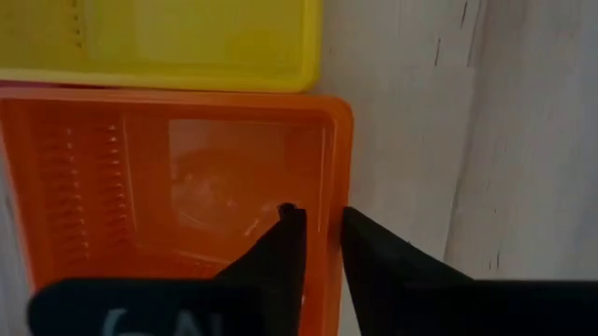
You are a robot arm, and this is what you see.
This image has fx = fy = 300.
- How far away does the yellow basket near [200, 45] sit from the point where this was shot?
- 6.8 inches
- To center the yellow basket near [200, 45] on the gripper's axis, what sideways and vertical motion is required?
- left by 2.7 inches and up by 2.5 inches
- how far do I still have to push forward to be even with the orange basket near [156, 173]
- 3.4 inches
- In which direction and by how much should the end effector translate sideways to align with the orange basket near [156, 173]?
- left by 4.1 inches
